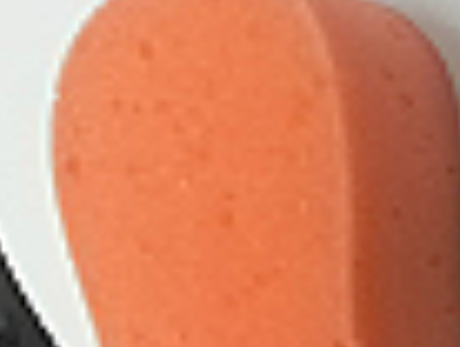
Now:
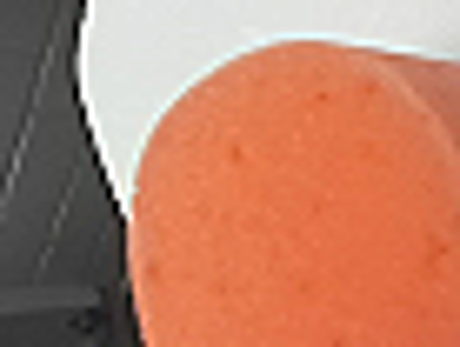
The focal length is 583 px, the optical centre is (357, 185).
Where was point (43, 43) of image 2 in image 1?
out of view
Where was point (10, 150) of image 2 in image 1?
out of view
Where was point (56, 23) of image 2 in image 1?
out of view
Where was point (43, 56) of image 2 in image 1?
out of view
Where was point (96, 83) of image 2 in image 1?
out of view
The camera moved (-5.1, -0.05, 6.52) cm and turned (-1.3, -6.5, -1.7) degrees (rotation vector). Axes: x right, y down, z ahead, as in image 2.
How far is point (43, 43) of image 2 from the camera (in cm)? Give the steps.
In image 1: out of view, so can't triangulate
Depth ≈ 65.1 cm
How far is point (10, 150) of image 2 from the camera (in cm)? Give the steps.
In image 1: out of view, so can't triangulate
Depth ≈ 71.2 cm
